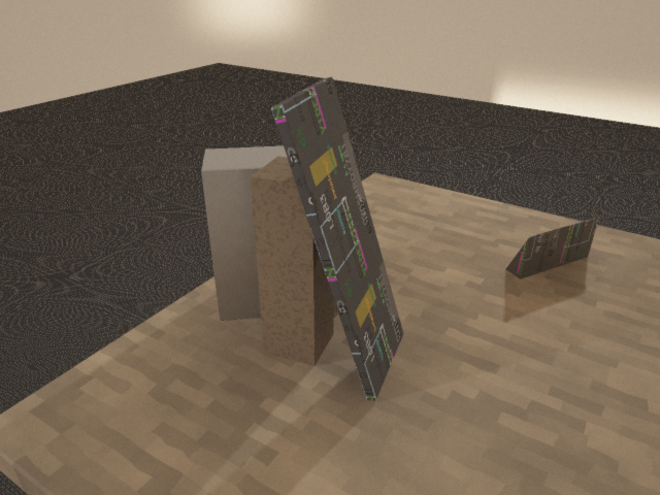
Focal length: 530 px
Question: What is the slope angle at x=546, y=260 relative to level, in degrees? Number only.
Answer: 90

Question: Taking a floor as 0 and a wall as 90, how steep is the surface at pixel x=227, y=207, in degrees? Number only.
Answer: 90

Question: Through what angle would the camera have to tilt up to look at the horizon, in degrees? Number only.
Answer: 30

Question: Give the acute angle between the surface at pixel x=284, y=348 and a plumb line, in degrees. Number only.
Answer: 0

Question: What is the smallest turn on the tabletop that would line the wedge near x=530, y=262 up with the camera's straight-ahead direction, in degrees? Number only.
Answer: 63

